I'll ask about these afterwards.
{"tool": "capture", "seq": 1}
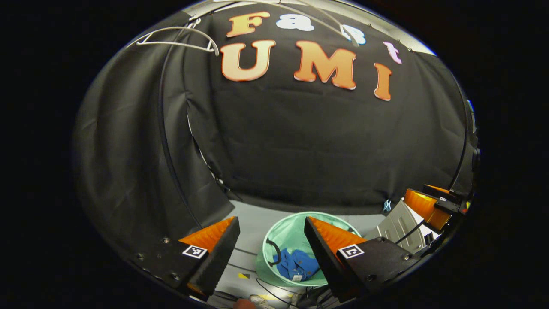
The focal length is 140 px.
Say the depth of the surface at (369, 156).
roughly 72.7cm
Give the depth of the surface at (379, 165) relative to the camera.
roughly 71.5cm
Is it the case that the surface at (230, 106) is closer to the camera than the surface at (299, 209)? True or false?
true
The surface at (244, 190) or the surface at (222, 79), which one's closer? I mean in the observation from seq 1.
the surface at (222, 79)
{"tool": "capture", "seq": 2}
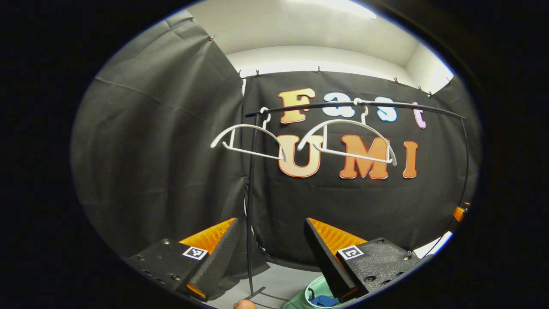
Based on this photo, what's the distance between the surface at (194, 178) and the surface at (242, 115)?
roughly 71.7cm
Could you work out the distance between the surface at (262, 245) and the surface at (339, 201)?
roughly 77.5cm
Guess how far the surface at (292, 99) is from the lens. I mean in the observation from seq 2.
roughly 96.3cm
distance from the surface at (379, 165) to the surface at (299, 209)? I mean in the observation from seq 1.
roughly 72.7cm
